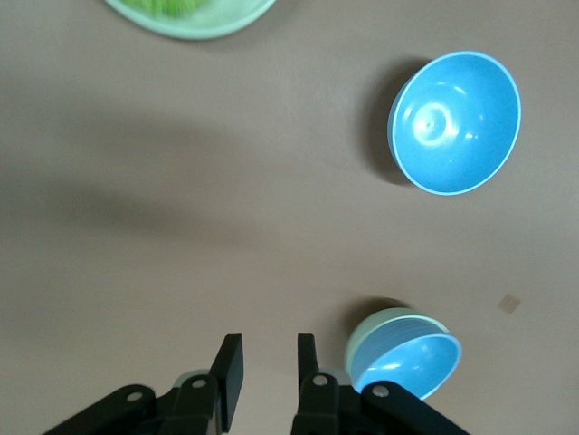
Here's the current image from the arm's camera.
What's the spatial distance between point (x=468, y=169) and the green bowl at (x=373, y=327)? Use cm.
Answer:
20.3
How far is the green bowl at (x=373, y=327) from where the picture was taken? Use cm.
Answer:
40.4
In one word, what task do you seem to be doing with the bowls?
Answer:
Stacking
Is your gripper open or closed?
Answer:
Your gripper is open, with a gap between its two black fingers.
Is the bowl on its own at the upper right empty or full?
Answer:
It is empty.
